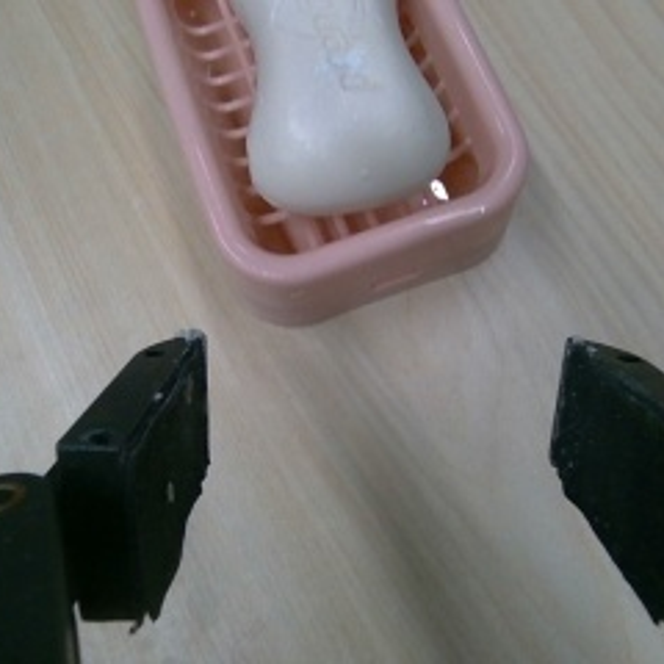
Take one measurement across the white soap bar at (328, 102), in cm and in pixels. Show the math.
True size: about 4.3 cm
Edge pixels: (255, 110), (431, 93)
Size in the image = sqrt((431 - 255)^2 + (110 - 93)^2) = 177 px
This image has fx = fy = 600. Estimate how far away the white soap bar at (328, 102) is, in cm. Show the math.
Depth = focal length * true size / size in the image = 600 * 4.3 / 177 = 14.6 cm
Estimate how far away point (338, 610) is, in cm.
15.8
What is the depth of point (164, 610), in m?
0.16
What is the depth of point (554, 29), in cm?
19.9
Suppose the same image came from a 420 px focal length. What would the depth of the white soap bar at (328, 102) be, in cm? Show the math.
Depth = focal length * true size / size in the image = 420 * 4.3 / 177 = 10.2 cm
